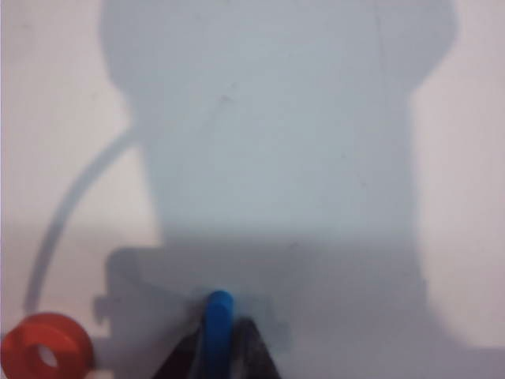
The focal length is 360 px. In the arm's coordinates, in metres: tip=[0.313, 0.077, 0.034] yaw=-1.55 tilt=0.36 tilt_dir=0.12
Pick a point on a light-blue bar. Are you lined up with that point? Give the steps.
Light-blue bar: pixel (218, 328)
Going straight down, the gripper lands at: (223, 328)
Offset right in the picture ≈ 0.000 m
Offset up in the picture ≈ 0.003 m
Picture right, in the arm's axes = (cos(yaw), sin(yaw)) = (cos(-1.55), sin(-1.55)) = (0.021, -1.000)
Picture up, in the arm's axes = (-sin(yaw), cos(yaw)) = (1.000, 0.021)
Move = offset right × picture right + offset up × picture up = 0.000 × (0.021, -1.000) + 0.003 × (1.000, 0.021) = (0.003, 0.000) m
Goal = tip + move = (0.313, 0.077) + (0.003, 0.000) = (0.316, 0.077) m
Distance to move = √(0.003² + 0.000²) = 0.003 m
Lined up (within 0.02 m)? 0.003 < 0.02, so yes
